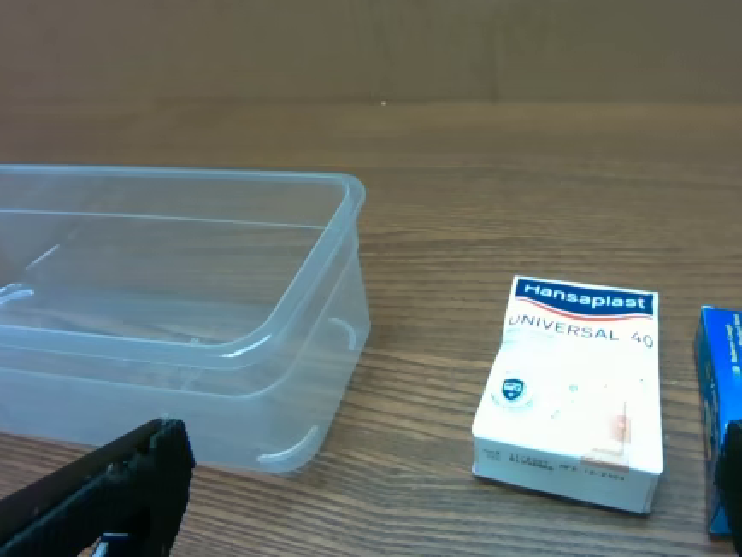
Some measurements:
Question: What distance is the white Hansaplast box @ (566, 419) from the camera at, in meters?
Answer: About 0.239 m.

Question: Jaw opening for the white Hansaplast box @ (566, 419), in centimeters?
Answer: About 7.5 cm.

